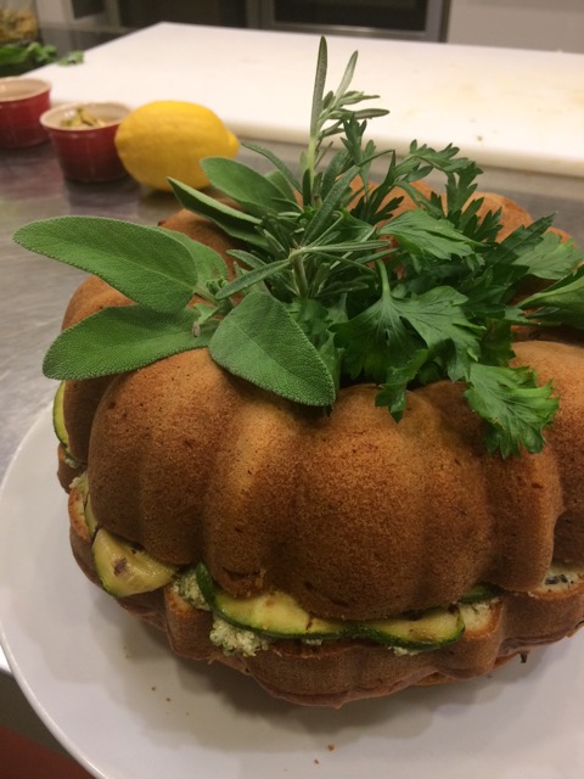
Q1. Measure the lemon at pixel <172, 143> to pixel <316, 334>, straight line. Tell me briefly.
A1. I get 387 millimeters.

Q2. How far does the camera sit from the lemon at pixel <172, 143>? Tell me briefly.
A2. About 794 millimeters.

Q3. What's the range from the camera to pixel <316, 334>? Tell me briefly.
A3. That's 448 millimeters.

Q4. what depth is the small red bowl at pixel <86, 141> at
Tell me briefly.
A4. About 859 millimeters.

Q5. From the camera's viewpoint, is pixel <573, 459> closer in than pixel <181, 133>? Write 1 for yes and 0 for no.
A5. 1

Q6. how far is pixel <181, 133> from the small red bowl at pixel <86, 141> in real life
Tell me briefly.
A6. Estimated: 108 millimeters.

